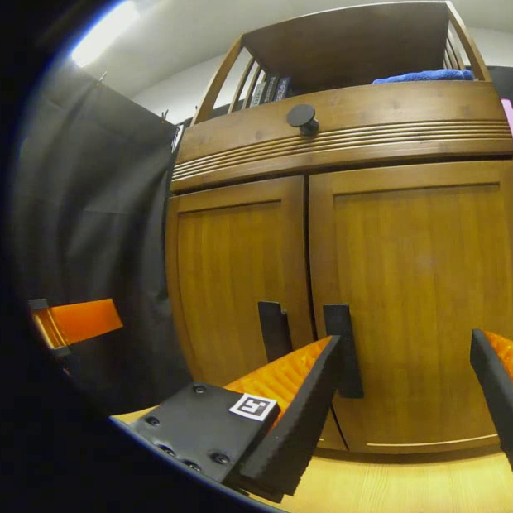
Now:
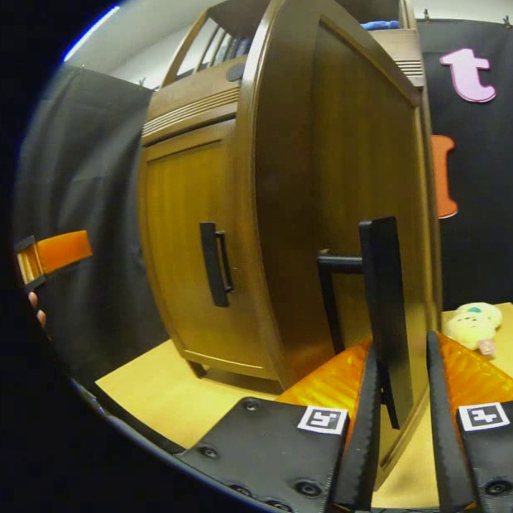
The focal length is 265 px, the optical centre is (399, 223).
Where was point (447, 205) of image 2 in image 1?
hidden
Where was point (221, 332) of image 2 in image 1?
hidden
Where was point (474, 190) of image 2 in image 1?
out of view
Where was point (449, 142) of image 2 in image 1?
hidden
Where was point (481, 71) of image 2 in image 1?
out of view
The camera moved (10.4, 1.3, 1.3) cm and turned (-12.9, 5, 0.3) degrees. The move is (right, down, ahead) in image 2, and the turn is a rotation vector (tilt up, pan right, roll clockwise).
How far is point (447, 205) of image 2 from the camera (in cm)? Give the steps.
Match in image 1: hidden, so can't triangulate
Estimated depth ≈ 88.5 cm
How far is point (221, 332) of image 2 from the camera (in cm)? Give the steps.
Match in image 1: hidden, so can't triangulate
Estimated depth ≈ 37.8 cm
